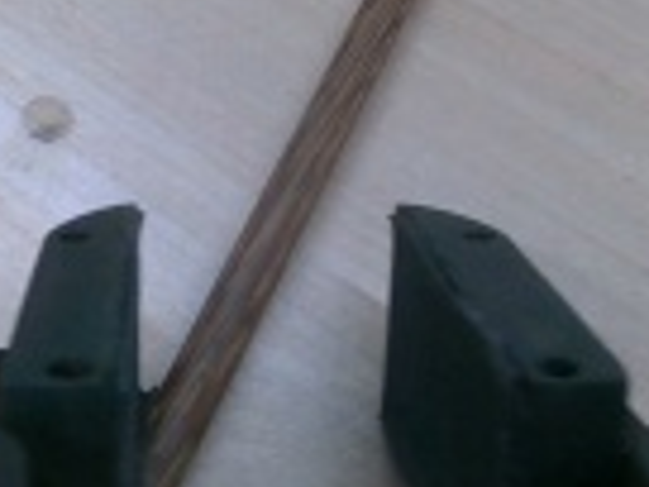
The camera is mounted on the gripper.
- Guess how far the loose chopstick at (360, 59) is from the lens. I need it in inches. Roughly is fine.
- 5 inches
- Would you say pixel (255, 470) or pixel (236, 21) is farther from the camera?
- pixel (236, 21)
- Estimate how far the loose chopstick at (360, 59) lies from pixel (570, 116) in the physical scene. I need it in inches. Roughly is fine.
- 1 inch
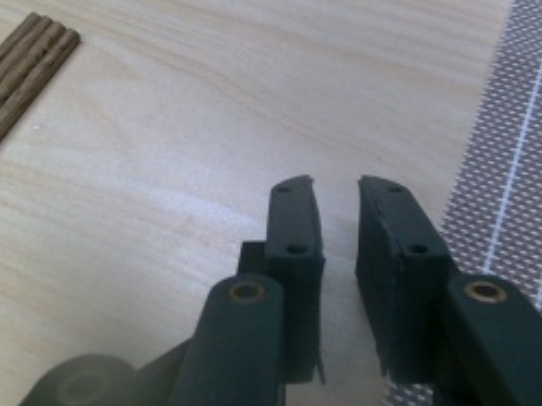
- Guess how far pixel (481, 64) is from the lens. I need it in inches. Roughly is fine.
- 5 inches
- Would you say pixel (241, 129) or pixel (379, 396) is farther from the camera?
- pixel (241, 129)
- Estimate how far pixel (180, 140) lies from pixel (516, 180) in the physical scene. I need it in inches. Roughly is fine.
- 4 inches
